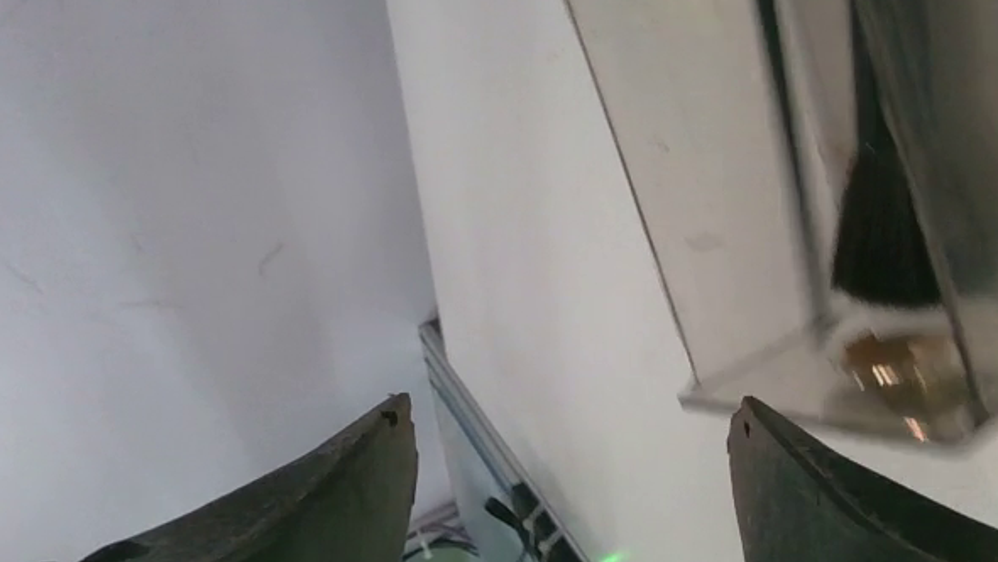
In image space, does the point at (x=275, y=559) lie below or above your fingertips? In the 2D image, the point at (x=275, y=559) is below the fingertips.
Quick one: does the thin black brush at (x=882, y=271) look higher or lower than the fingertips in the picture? In the picture, the thin black brush at (x=882, y=271) appears higher than the fingertips.
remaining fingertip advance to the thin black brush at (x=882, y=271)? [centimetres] Approx. 3.7 centimetres.
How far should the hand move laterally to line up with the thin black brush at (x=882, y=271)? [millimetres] 73 millimetres to the right to line up with the thin black brush at (x=882, y=271).
